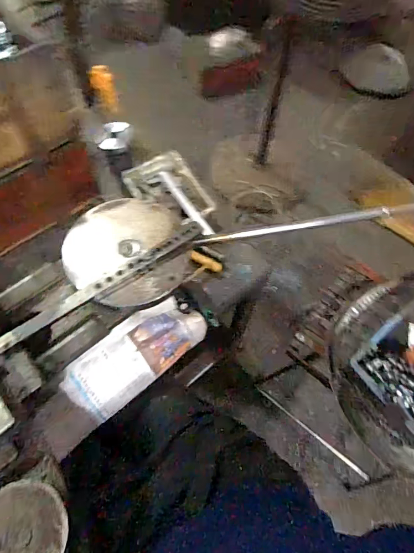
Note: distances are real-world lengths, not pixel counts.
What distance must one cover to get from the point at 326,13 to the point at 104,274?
1572mm

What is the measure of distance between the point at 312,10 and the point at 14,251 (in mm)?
1540

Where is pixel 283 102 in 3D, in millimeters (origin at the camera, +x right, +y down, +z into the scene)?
(335, -765, 1660)

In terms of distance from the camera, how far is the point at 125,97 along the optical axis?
6.850ft

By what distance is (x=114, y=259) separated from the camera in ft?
1.922

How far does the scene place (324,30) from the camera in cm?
155.3

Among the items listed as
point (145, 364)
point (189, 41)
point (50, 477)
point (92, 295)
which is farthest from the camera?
point (189, 41)

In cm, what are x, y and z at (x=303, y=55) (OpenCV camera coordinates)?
(40.2, -92.2, 157.5)

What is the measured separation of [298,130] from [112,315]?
1.391 meters

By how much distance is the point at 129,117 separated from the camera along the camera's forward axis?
216.9cm

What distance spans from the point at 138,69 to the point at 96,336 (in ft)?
6.099

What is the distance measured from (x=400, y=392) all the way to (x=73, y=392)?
55.3 cm

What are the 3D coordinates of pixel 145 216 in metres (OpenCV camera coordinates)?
(-0.100, -0.097, 0.617)

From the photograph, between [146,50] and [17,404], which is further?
[146,50]

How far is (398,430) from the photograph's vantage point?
0.687 meters

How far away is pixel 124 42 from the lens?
6.287ft

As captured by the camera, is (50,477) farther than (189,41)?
No

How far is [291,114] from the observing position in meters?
1.658

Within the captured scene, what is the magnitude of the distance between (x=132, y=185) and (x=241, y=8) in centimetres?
145.2

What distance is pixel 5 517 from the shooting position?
1.320 feet

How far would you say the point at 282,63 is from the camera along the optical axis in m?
1.659

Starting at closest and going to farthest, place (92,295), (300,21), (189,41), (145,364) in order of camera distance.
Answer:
(92,295) → (145,364) → (300,21) → (189,41)

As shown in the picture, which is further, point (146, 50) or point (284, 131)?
point (146, 50)
